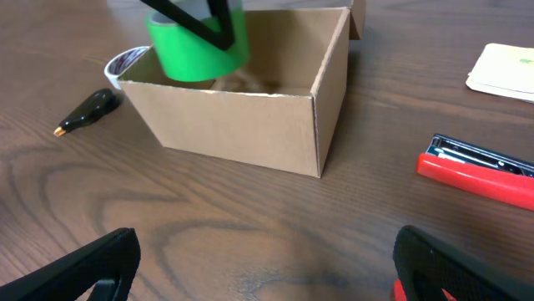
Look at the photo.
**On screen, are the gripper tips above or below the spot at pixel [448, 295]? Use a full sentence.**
The gripper tips appear above the spot at pixel [448, 295] in the picture.

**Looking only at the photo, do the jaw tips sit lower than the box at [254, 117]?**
Yes.

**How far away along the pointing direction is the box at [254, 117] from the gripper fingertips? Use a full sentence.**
The box at [254, 117] lies ahead of the gripper tips, along the gripper axis, by 0.133 m.

